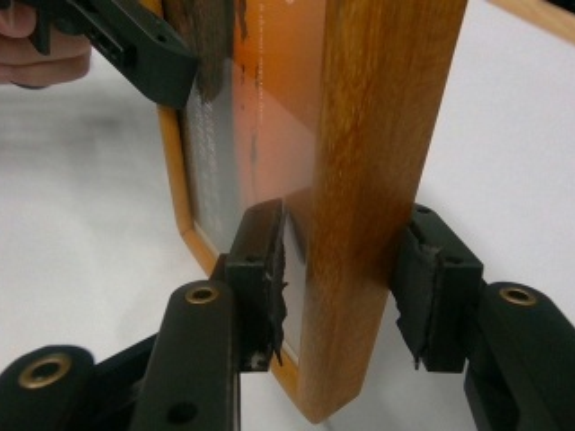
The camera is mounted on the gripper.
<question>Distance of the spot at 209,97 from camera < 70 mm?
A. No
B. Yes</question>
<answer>A</answer>
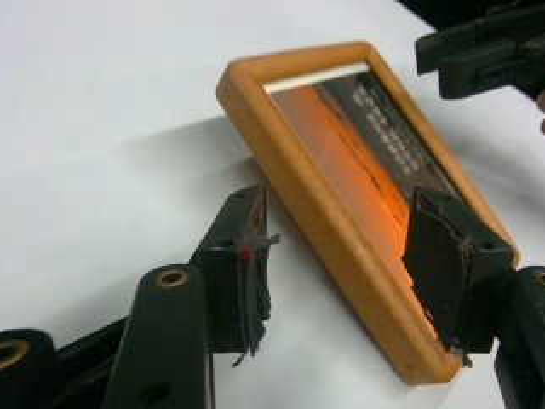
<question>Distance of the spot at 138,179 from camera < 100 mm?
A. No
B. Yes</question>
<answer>A</answer>
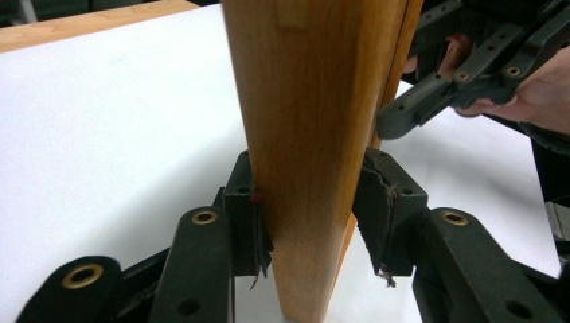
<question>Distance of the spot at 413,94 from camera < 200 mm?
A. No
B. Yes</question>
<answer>B</answer>
